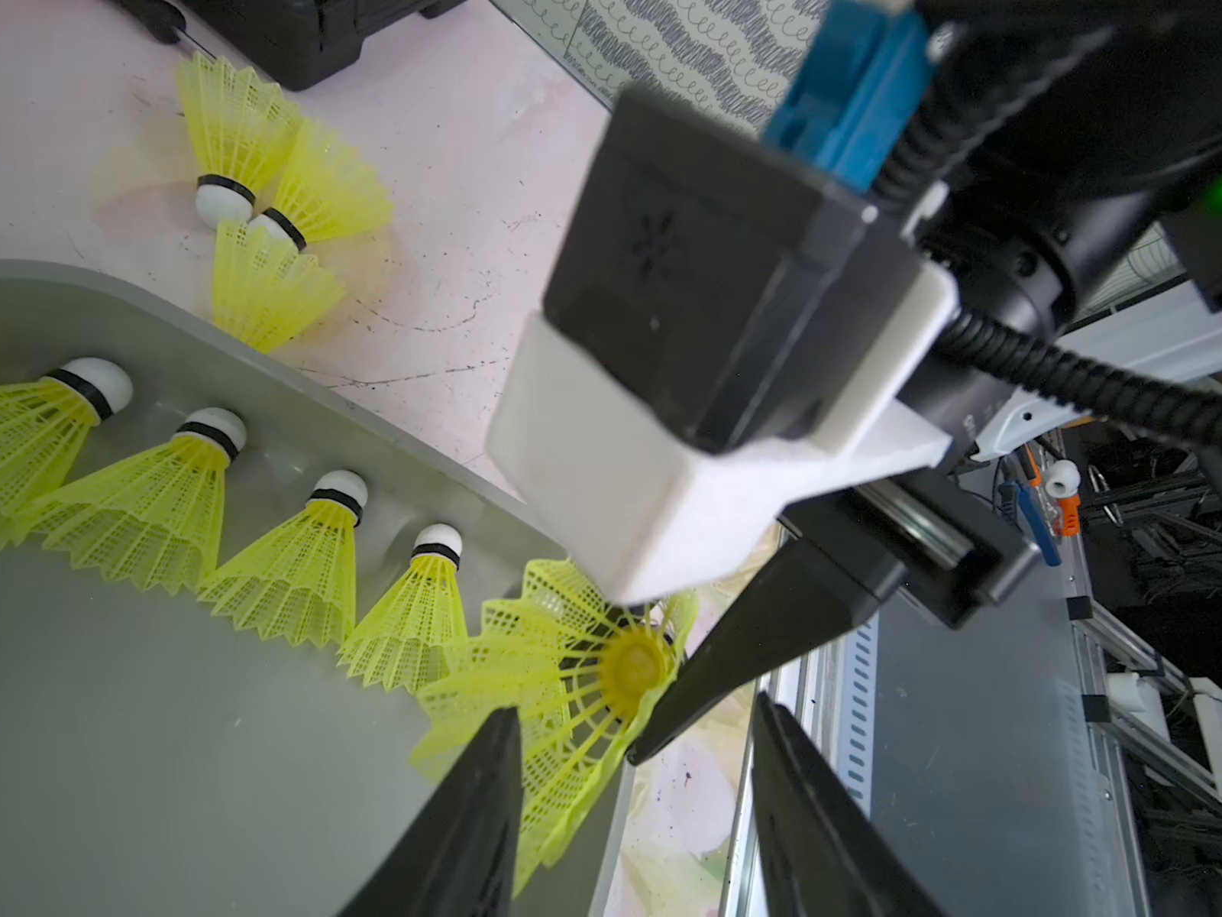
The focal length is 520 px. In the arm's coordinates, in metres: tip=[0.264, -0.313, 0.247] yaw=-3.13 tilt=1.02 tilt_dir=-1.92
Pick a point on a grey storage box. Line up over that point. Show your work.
Grey storage box: at (115, 755)
Spot straight below the gripper: (423, 724)
Error right in the picture ~ -0.120 m
Error up in the picture ~ -0.011 m
Picture right, in the arm's axes = (cos(yaw), sin(yaw)) = (cos(-3.13), sin(-3.13)) = (-1.000, -0.012)
Picture up, in the arm's axes = (-sin(yaw), cos(yaw)) = (0.012, -1.000)
Move = error right * picture right + error up * picture up = -0.120 * (-1.000, -0.012) + (-0.011) * (0.012, -1.000) = (0.120, 0.012) m
Goal = tip + move = (0.264, -0.313) + (0.120, 0.012) = (0.384, -0.301) m
Length of the move = sqrt(0.120**2 + 0.012**2) = 0.121 m
Already lined up (within 0.02 m)? 0.121 >= 0.02, so no
